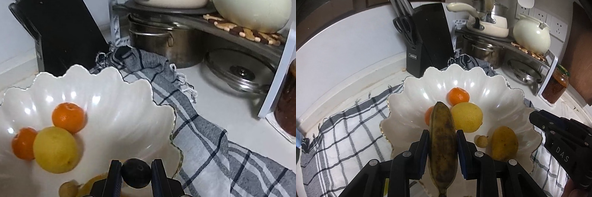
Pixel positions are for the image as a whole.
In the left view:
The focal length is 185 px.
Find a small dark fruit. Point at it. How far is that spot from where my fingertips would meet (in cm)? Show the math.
Where the fingertips would meet: at (137, 167), depth ~ 12.9 cm
Small dark fruit: at (136, 173), depth ~ 11.5 cm
Ahead = object depth - fingertip depth = 11.5 - 12.9 = -1.4 cm
Right of the fingertips ~ -0.1 cm
Down from the fingertips ~ 0.0 cm
Total distance = sqrt(ahead**2 + right**2 + down**2) = sqrt((-1.4)**2 + (-0.1)**2 + 0.0**2) = 1.4 cm
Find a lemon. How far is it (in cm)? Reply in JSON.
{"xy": [55, 149], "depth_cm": 18.6}
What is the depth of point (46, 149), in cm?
18.6
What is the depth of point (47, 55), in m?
0.32
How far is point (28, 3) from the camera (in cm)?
23.4
